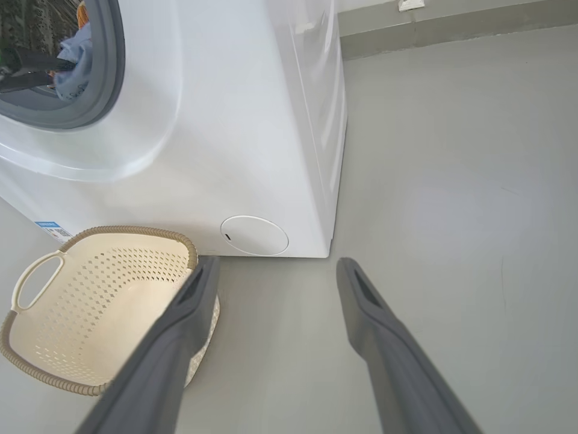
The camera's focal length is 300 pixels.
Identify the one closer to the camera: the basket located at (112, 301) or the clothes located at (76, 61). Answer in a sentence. Of the basket located at (112, 301) and the clothes located at (76, 61), the shallower in depth is the clothes.
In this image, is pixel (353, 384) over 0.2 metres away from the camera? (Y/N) Y.
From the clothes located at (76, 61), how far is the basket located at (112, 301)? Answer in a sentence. The estimated distance from the basket located at (112, 301) to the clothes located at (76, 61) is 0.448 metres.
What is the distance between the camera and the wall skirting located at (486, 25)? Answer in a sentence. The picture puts the wall skirting located at (486, 25) at a depth of 0.794 metres.
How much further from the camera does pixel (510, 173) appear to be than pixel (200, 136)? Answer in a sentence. Compared with pixel (200, 136), pixel (510, 173) is farther from the lens by 0.201 metres.
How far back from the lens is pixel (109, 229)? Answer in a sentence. Pixel (109, 229) lies at roughly 0.492 metres from the camera.
